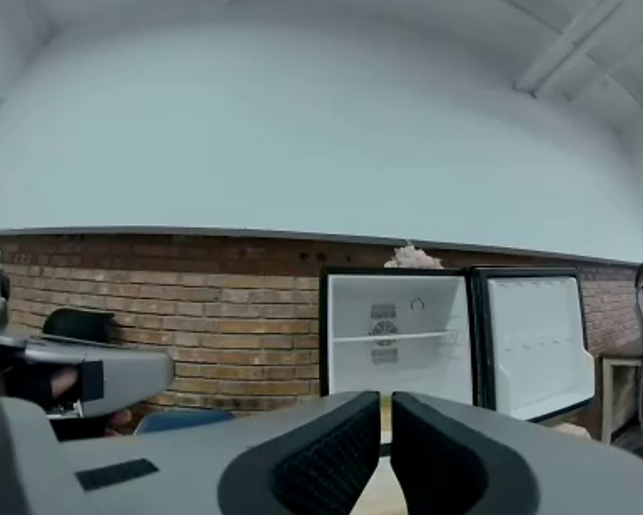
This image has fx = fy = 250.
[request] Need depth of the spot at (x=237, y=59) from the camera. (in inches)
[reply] It's about 47 inches away.
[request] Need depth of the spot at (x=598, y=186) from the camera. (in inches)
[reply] It's about 48 inches away.
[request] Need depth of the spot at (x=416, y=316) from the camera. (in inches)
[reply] It's about 32 inches away.
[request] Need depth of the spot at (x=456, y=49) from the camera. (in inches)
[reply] It's about 55 inches away.
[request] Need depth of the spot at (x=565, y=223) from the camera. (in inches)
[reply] It's about 43 inches away.
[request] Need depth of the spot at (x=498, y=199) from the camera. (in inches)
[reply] It's about 43 inches away.
